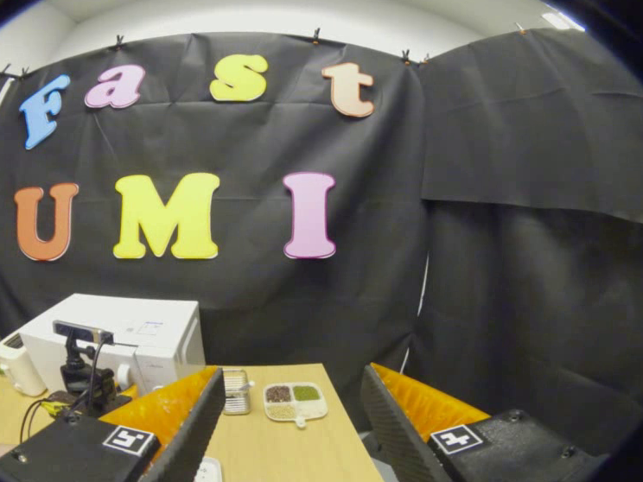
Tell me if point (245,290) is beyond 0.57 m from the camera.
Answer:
yes
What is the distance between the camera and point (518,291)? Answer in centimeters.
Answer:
59.6 cm
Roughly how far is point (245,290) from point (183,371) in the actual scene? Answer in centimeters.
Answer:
39.9 cm
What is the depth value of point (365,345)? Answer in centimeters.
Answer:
97.0 cm
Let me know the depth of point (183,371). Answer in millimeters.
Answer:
491 mm
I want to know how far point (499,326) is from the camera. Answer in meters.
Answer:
0.635 m
